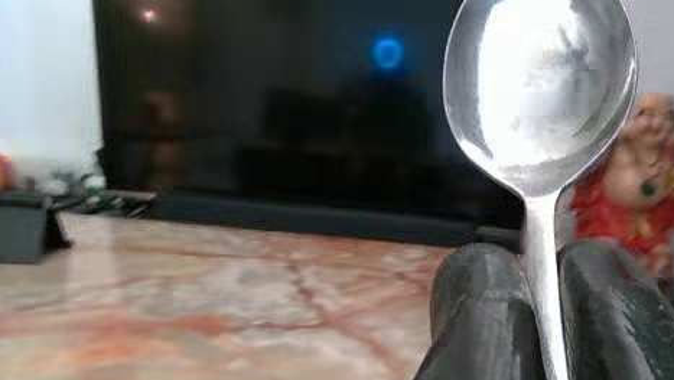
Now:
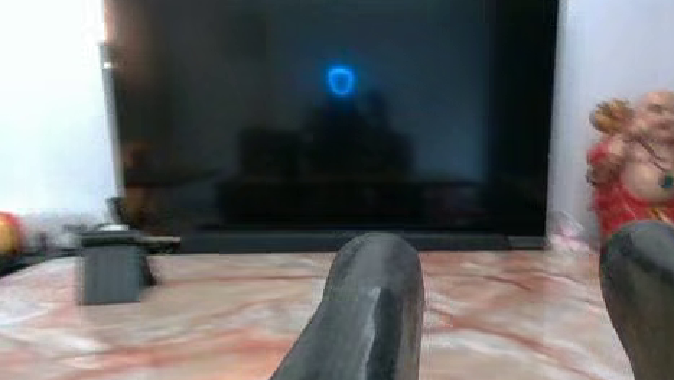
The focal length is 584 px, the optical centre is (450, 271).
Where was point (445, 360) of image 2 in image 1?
[282, 360]
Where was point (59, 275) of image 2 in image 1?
out of view
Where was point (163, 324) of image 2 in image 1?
[43, 292]
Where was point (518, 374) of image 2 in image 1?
out of view
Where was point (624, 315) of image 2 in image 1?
on the gripper
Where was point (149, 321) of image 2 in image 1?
[33, 287]
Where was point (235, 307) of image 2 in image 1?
[129, 280]
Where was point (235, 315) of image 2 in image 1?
[121, 290]
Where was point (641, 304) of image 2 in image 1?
on the gripper
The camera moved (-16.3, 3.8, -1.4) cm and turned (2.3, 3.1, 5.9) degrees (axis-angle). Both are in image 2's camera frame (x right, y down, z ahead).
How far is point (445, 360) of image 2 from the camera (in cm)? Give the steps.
Same point in image 1: (282, 360)
Lens distortion: small
With the camera's turn undone = (282, 360) rotated by (-2.3, -3.1, -5.9) degrees = (257, 405)
Disparity in x = 257 − 445 = -188 px
Pixels from centre = 257 − 450 = -193 px
Depth = (focal length × move right − pixels from centre × move ahead) ÷ disparity = (584 × (-16.3) − (-193) × (-1.4)) ÷ (-188) = (-9519.2 − 270.2) ÷ (-188) = -9789.4 ÷ (-188) = 52.1 cm
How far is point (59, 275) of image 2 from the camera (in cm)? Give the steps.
Same point in image 1: out of view, so can't triangulate
Estimated depth ≈ 79.1 cm
